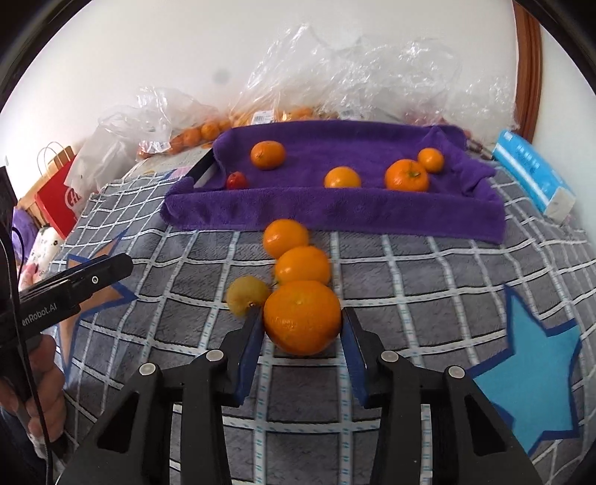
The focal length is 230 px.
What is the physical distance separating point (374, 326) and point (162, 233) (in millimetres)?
212

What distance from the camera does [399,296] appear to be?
141 mm

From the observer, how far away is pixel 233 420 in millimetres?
92

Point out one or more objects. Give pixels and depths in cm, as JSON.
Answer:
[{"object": "orange", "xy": [303, 317], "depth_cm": 10.0}, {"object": "purple towel", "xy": [335, 212], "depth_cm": 17.4}]

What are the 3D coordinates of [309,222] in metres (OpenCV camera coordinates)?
(0.005, -0.025, 0.182)

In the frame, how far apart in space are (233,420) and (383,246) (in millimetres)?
159

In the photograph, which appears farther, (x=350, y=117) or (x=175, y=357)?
(x=350, y=117)

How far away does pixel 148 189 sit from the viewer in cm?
28.6

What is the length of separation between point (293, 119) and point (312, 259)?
32.0 centimetres

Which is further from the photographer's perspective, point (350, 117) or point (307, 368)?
point (350, 117)

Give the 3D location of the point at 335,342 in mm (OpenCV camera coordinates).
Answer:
(19, 51, 125)

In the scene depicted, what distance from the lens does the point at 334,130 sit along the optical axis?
303 millimetres

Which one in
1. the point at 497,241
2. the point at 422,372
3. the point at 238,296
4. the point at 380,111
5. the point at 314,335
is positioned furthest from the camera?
the point at 380,111

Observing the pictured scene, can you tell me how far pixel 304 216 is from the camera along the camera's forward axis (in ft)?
0.586

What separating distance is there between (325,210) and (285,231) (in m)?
0.039

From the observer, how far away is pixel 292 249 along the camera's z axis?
0.480 feet

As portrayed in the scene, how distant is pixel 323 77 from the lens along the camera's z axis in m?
0.332

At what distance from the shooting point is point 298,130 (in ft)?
1.006
